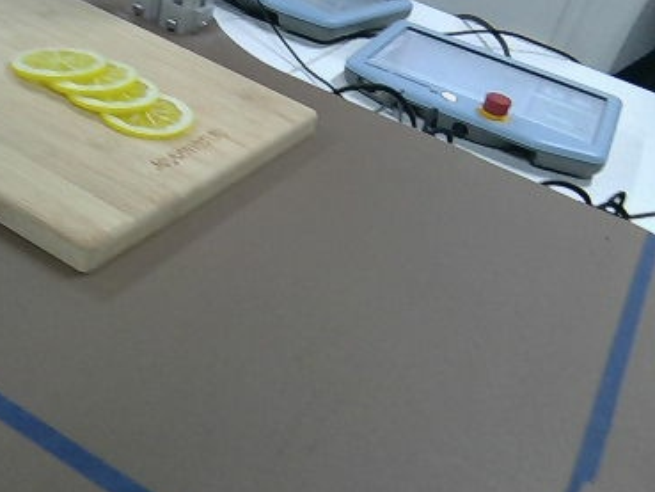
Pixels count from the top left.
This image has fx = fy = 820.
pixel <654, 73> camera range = 139.9 centimetres
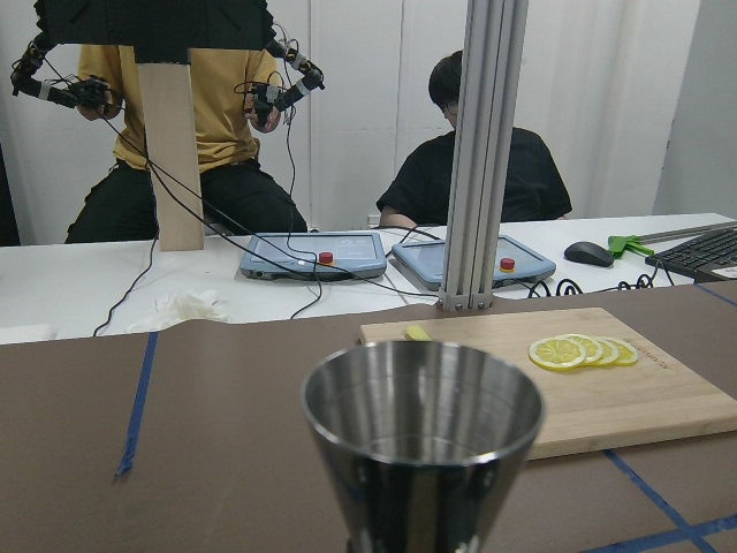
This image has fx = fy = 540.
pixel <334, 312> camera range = 93.9 centimetres
